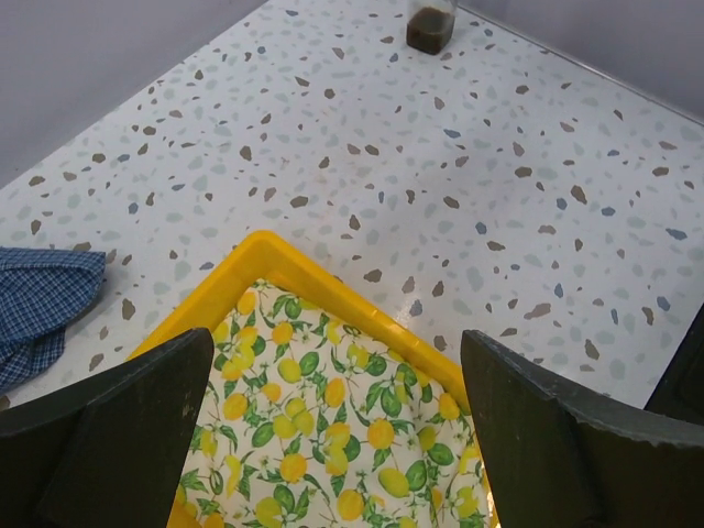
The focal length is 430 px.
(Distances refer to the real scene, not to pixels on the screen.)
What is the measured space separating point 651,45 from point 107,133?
28.32 inches

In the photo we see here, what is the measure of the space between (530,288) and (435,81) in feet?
1.02

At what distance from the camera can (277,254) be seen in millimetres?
409

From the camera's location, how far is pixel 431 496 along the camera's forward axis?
0.32 metres

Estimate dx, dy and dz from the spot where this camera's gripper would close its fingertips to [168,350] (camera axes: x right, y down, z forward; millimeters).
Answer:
(-43, -2, -32)

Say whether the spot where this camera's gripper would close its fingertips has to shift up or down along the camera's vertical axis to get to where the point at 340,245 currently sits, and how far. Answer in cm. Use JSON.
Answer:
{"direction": "up", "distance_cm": 4.8}

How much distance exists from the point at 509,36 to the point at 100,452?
2.280ft

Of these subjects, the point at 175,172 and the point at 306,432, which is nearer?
the point at 306,432

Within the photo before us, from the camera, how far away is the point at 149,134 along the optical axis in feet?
1.81

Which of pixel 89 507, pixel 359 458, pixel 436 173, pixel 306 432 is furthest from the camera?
pixel 436 173

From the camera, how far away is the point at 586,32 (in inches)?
23.31

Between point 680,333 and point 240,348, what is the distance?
0.43m

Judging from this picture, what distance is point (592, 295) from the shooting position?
43.9 cm

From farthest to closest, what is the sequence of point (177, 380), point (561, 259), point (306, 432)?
point (561, 259), point (306, 432), point (177, 380)

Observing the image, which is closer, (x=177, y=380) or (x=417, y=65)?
(x=177, y=380)

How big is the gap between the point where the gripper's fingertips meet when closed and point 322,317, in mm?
252

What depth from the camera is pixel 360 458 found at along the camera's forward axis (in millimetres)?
330

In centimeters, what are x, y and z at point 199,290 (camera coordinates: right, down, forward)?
(-14.5, 2.1, 38.9)

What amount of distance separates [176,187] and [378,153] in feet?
0.81

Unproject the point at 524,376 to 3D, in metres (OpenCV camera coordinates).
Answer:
(0.038, 0.025, 0.098)

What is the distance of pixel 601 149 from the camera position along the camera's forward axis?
519 mm

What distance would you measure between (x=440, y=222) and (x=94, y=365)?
390mm

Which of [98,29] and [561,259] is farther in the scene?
[98,29]

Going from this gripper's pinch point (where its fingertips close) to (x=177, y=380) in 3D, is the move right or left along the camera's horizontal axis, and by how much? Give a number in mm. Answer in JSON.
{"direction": "left", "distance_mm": 42}

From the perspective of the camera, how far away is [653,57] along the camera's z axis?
559 mm

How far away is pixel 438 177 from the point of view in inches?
20.01

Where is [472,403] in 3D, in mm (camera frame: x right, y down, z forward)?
(35, 42, 134)
